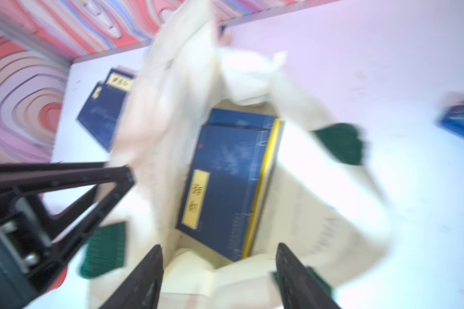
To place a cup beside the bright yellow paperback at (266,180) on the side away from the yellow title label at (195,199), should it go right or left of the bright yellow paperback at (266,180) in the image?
right
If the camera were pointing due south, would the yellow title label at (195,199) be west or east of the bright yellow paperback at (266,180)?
east
